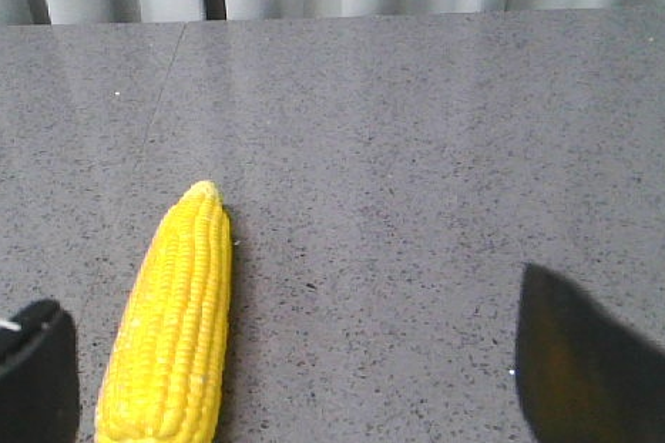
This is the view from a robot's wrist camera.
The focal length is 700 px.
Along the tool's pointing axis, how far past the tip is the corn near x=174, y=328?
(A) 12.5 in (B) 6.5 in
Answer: B
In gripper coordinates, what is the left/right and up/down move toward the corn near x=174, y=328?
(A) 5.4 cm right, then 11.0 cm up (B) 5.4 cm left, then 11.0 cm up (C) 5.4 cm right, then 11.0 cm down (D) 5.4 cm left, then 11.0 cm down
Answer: D
